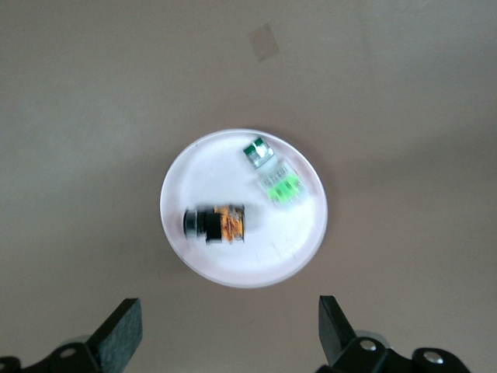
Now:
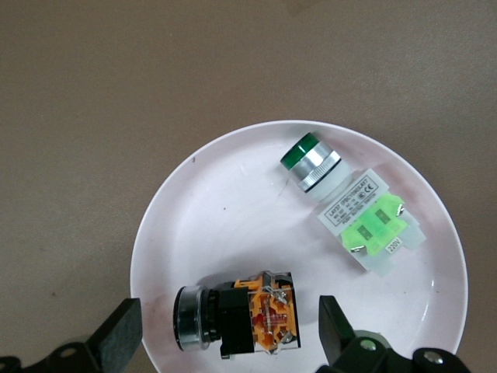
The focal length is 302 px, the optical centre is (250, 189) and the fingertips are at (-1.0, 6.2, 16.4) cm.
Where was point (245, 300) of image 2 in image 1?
[219, 219]
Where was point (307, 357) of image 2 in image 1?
[248, 248]
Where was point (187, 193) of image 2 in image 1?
[191, 160]
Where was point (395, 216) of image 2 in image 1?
[295, 186]
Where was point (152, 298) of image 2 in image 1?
[171, 213]
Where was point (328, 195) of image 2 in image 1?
[265, 172]
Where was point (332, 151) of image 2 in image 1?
[270, 149]
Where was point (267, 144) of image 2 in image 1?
[237, 138]
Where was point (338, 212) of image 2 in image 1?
[267, 182]
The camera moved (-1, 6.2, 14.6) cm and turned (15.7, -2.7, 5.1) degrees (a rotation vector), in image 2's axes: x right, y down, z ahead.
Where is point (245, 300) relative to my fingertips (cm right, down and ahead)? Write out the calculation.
In image 1: (219, 219)
Lens distortion: small
Without the rotation = (219, 219) rotated by (-15.7, 2.7, -5.1) degrees = (239, 309)
Shift in y = 309 - 300 = 9 px, too small to triangulate
Depth ~ 16.0 cm
Right of the camera = (x - centre x) * depth / focal length = (245 - 250) * 16.0 / 302 = -0.3 cm
Down from the camera = (y - centre y) * depth / focal length = (300 - 189) * 16.0 / 302 = 5.9 cm
Offset = (right, down, depth) - fingertips = (-0.3, 5.9, 16.0) - (-1.0, 6.2, 16.4) = (0.7, -0.3, -0.4) cm
Would the fingertips close on that exact spot? yes
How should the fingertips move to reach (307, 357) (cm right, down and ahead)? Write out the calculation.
In image 1: (248, 248)
Lens distortion: small
Without the rotation = (248, 248) rotated by (-15.7, 2.7, -5.1) degrees = (273, 341)
Shift in x = 273 - 307 = -34 px
Pixels from centre = 273 - 250 = 23 px
Depth = (focal length * move right - pixels from centre * move ahead) / shift = (302 * (-1) - 23 * 14.6) / (-34) = (-302 - 335.8) / (-34) = -637.8 / (-34) = 18.8 cm
Right of the camera ~ 3.6 cm
Down from the camera ~ 10.6 cm
Offset = (right, down, depth) - fingertips = (3.6, 10.6, 18.8) - (-1.0, 6.2, 16.4) = (4.6, 4.4, 2.4) cm
Would the fingertips close on that exact spot? no
